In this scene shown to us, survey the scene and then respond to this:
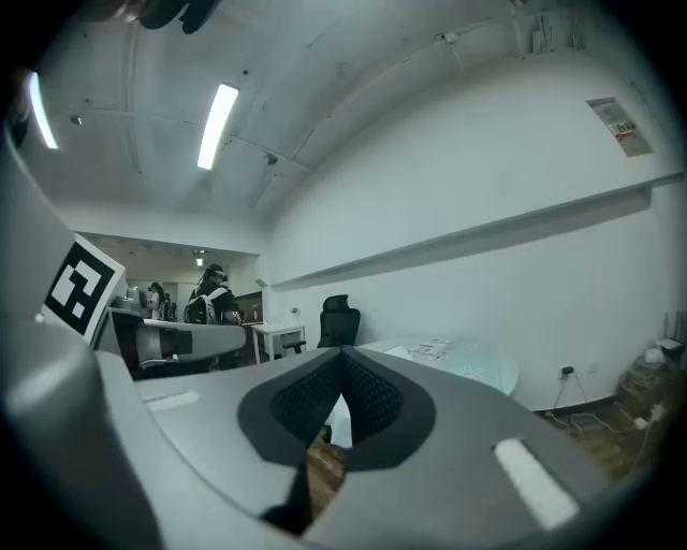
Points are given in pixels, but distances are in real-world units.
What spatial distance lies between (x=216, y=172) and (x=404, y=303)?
3.277m

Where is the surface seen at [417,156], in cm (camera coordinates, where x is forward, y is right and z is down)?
(116.4, 62.9, -98.3)

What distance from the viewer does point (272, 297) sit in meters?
3.063

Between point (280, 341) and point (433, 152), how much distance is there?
3.495 metres

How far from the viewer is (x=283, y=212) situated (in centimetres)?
288.0

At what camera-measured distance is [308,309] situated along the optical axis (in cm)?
235.0

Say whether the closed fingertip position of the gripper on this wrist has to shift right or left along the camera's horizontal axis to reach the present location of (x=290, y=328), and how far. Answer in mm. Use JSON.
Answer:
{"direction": "left", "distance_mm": 771}

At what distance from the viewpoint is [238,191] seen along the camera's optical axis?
262.0cm

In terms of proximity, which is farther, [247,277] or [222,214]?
[247,277]

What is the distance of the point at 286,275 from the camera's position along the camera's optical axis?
8.499ft

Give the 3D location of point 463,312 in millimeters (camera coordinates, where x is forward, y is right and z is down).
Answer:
(1011, 870, 307)

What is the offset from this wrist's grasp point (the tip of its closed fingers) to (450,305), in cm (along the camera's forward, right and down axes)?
(97.9, 80.9, 21.6)

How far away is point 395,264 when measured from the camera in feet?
4.739

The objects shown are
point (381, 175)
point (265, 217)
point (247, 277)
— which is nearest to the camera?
point (381, 175)

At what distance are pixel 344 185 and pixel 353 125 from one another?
78.4 cm

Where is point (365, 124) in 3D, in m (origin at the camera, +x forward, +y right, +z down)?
(1.553, 0.256, -1.757)

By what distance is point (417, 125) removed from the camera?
3.757ft

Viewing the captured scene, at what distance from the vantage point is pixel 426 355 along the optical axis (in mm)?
756

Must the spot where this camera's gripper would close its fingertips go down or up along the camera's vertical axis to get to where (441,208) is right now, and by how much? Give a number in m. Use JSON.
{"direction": "up", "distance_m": 0.497}

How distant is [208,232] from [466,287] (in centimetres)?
377.4

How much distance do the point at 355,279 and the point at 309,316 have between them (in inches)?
40.09

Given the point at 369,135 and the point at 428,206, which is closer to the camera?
the point at 428,206

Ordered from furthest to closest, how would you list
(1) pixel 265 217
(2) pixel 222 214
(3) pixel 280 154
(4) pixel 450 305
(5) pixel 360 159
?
(1) pixel 265 217 > (2) pixel 222 214 > (3) pixel 280 154 > (5) pixel 360 159 > (4) pixel 450 305

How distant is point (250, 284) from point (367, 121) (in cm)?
437.2

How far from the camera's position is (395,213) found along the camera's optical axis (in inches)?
51.23

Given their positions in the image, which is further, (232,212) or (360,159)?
(232,212)

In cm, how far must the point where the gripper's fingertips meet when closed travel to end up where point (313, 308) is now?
224.0
